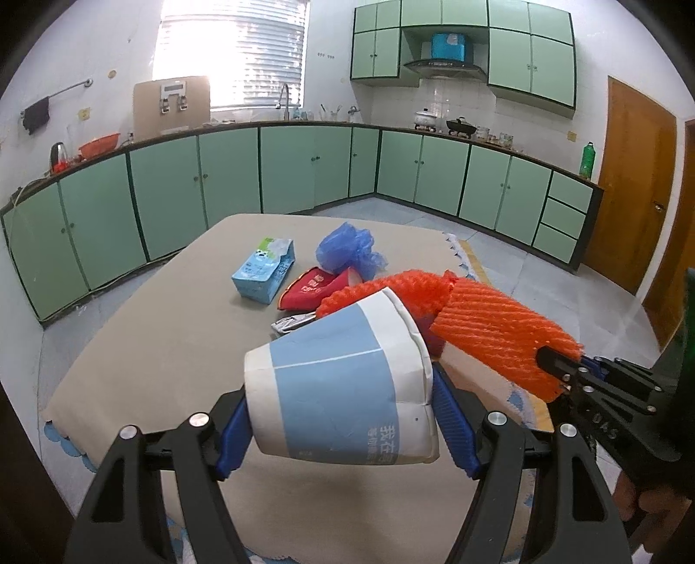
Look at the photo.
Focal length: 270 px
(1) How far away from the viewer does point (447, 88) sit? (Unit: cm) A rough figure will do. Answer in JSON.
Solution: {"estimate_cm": 199}
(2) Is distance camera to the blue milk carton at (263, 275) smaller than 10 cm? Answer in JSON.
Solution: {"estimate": false}
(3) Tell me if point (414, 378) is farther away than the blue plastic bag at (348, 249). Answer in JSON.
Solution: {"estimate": false}
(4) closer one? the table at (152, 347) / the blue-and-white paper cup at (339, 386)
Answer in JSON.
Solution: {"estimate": "blue-and-white paper cup"}
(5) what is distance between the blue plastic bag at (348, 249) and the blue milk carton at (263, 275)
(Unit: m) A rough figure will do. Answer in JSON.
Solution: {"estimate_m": 0.11}
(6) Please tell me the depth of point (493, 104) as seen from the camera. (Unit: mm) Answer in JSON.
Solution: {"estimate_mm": 1785}
